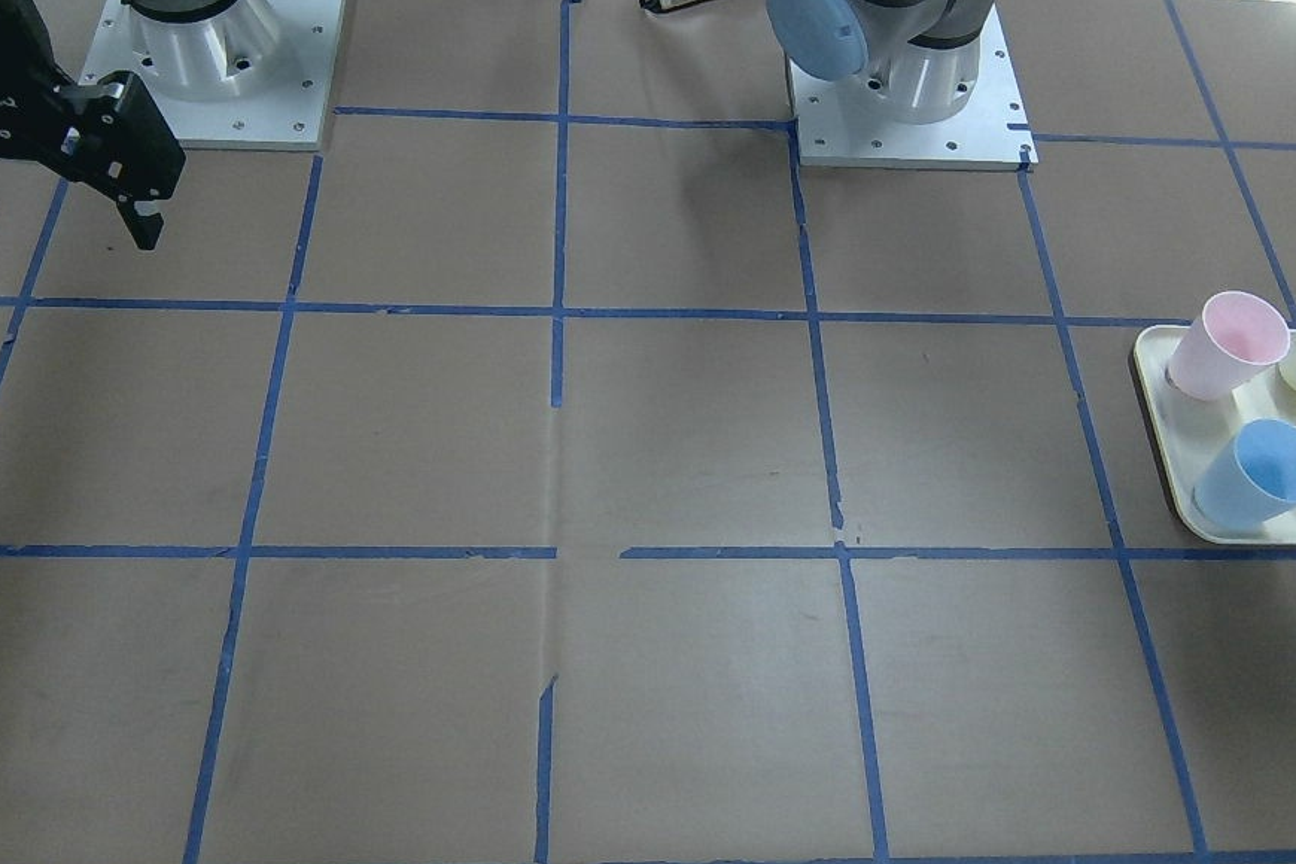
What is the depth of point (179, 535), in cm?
84.4
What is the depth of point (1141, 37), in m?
1.209
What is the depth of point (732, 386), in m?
0.941
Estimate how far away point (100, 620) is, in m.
0.806
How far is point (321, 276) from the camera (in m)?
0.981
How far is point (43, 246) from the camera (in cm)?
98.4
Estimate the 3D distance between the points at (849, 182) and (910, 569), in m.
0.421
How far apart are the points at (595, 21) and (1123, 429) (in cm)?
70.2
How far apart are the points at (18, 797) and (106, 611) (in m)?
0.140
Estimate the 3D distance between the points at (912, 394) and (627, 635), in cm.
34.4
